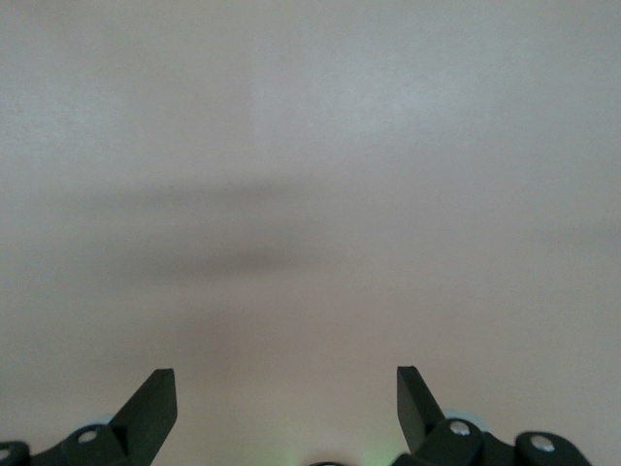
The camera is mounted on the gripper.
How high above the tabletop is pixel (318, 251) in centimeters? 0.0 cm.
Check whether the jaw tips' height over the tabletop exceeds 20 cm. Yes.
